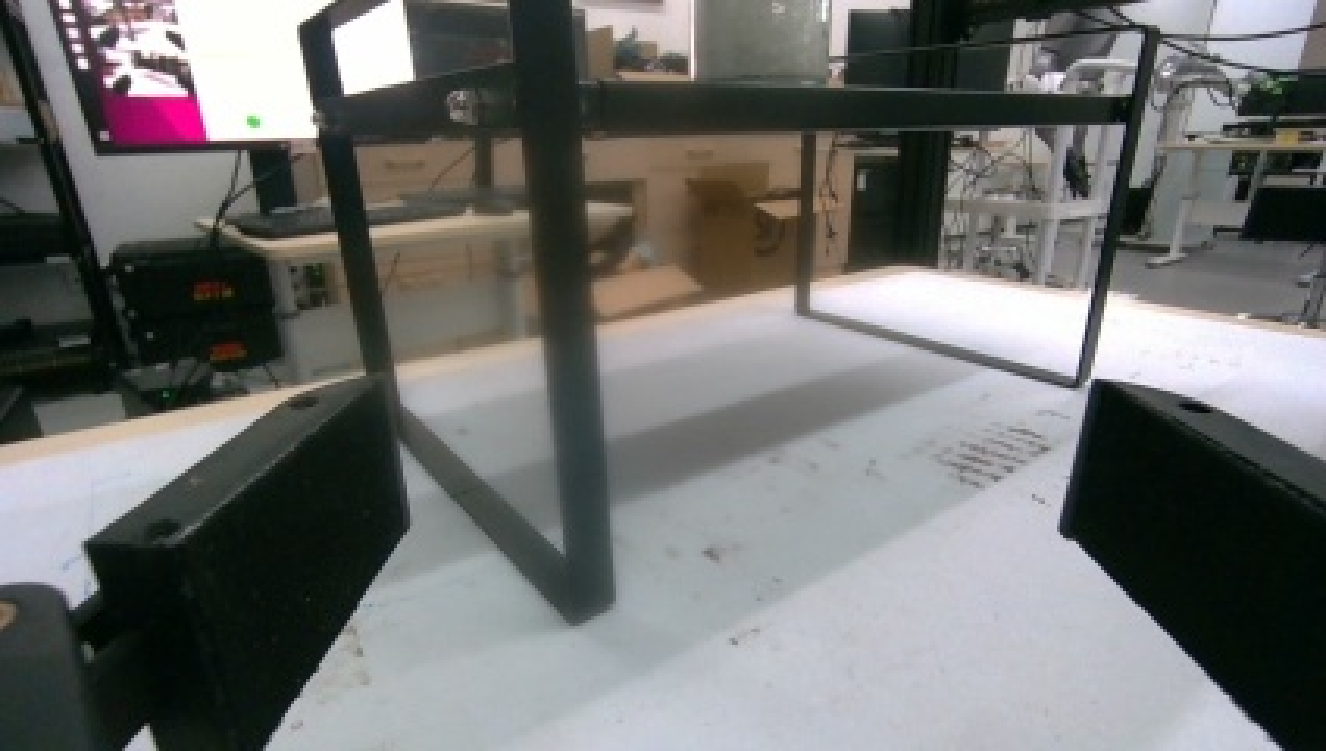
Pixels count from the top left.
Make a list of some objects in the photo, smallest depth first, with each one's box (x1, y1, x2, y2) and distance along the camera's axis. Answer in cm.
black metal rack: [300, 0, 1157, 623]; 14.8 cm
white desk: [0, 291, 1326, 751]; 24.1 cm
black shelving unit: [0, 3, 125, 388]; 221.6 cm

